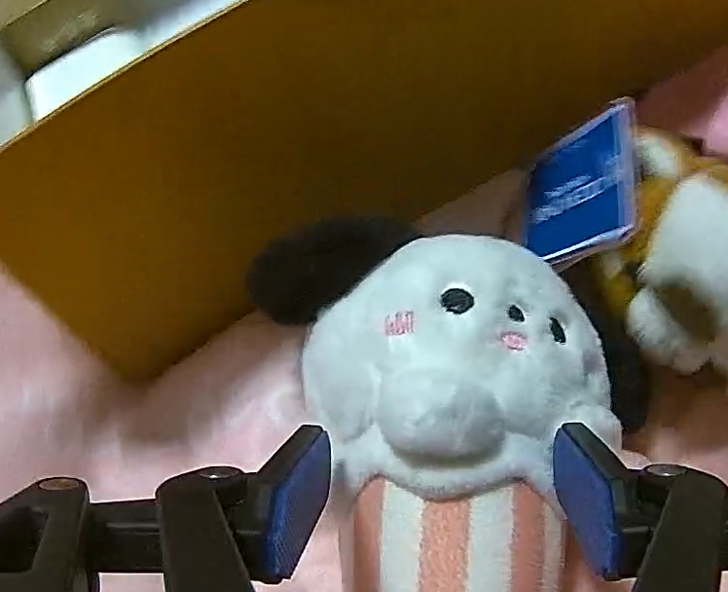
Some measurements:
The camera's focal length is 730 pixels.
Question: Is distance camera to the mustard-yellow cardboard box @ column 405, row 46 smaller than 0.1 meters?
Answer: No

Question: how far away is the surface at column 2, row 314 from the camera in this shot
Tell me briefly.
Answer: About 0.214 meters.

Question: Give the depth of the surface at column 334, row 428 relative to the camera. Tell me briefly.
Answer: 0.155 meters.

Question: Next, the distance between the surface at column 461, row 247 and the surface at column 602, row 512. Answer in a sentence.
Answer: It comes to 0.075 meters.

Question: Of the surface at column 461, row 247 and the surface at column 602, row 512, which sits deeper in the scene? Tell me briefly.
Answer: The surface at column 461, row 247.

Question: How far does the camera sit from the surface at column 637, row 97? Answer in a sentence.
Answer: I'd estimate 0.251 meters.

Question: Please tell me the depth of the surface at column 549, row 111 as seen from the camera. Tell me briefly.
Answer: Roughly 0.235 meters from the viewpoint.

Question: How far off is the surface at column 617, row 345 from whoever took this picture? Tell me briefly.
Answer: Estimated at 0.183 meters.

